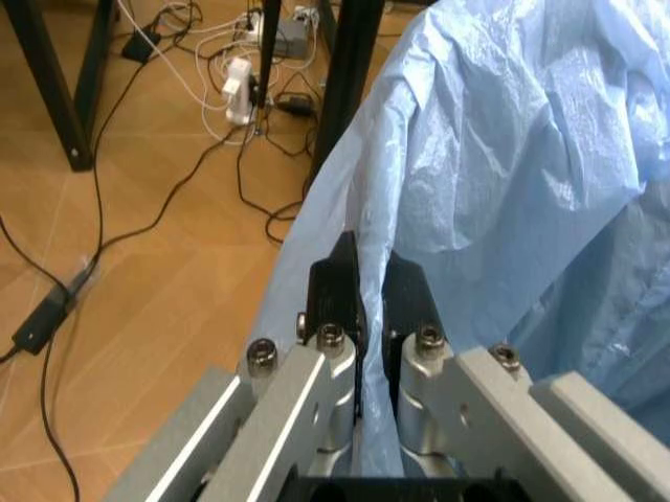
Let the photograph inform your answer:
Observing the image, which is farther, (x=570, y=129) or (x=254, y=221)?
(x=254, y=221)

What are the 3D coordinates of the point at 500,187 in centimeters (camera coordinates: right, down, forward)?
(6.5, -2.0, 13.2)

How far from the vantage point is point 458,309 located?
0.501ft

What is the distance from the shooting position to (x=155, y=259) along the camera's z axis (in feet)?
3.106

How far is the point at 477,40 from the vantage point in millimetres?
116

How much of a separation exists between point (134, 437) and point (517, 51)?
870 millimetres

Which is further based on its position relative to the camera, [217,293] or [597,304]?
[217,293]

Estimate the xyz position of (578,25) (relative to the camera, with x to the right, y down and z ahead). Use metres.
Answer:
(0.087, -0.061, 0.120)

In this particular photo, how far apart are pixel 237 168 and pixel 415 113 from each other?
1.125 metres

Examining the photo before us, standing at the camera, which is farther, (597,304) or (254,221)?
(254,221)

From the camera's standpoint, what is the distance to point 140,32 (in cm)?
140.2

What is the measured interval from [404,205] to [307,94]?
4.585ft

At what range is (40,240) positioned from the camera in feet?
2.989

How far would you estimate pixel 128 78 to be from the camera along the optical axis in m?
1.280

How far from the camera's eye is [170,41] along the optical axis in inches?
56.53

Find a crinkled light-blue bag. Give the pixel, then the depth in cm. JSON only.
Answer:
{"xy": [503, 178], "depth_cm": 13.0}

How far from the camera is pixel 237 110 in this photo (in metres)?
1.246

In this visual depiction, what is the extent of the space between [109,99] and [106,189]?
0.348 metres
